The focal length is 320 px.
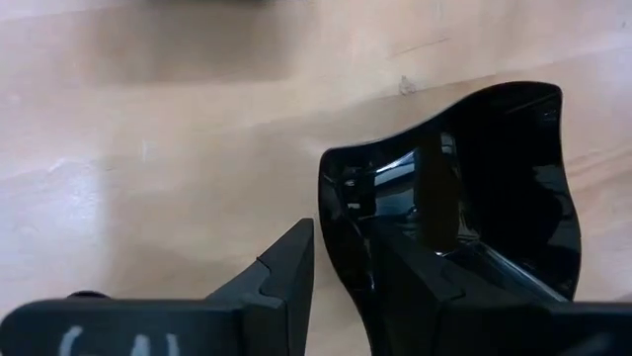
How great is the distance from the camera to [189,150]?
0.365ft

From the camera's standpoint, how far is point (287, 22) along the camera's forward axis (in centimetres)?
11.2

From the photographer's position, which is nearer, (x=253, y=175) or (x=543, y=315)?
(x=543, y=315)

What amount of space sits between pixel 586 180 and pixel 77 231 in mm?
227

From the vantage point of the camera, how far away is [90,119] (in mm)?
102

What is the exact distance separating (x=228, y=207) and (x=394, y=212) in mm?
65

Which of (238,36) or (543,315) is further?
(238,36)

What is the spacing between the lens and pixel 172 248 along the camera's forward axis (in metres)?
0.116

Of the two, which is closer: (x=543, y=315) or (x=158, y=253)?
(x=543, y=315)

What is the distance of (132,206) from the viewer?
110mm

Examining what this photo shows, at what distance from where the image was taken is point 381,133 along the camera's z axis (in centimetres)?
12.8

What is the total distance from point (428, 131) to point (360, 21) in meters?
0.051

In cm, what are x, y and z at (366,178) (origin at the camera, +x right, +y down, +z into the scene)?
(1.9, -0.1, 12.7)

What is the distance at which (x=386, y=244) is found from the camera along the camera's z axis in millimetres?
87

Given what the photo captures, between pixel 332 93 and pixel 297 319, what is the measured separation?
82 mm

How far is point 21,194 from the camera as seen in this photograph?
0.101 meters

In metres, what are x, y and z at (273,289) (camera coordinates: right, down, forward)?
(-0.009, 0.020, 0.060)
